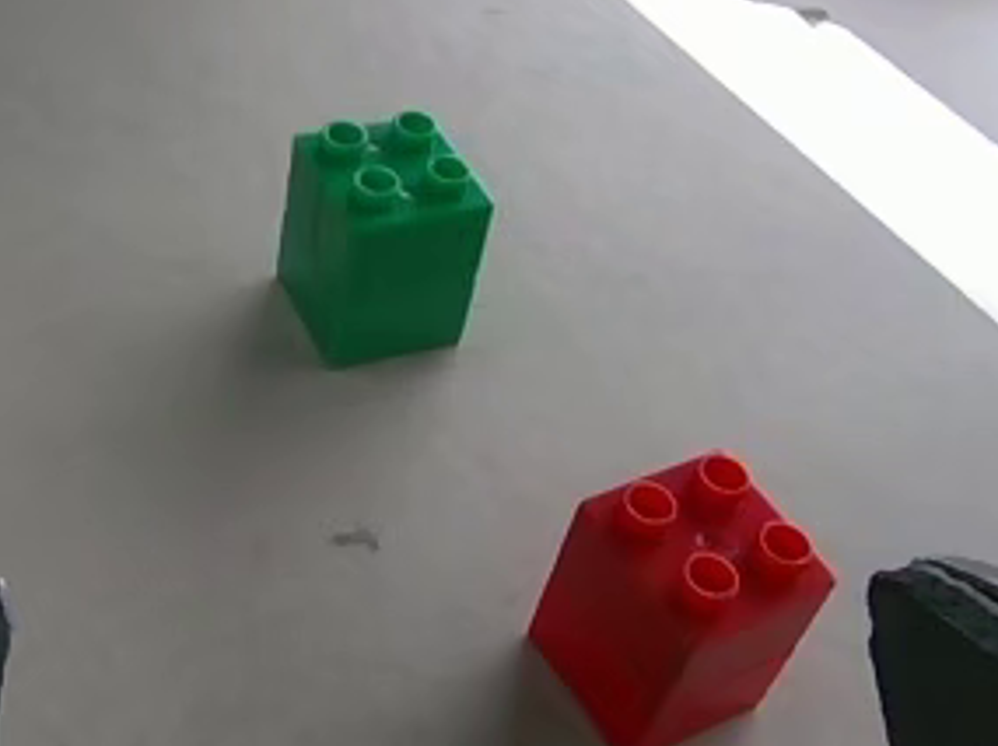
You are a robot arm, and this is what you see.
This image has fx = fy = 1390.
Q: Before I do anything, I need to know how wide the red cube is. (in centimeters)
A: 4.6 cm
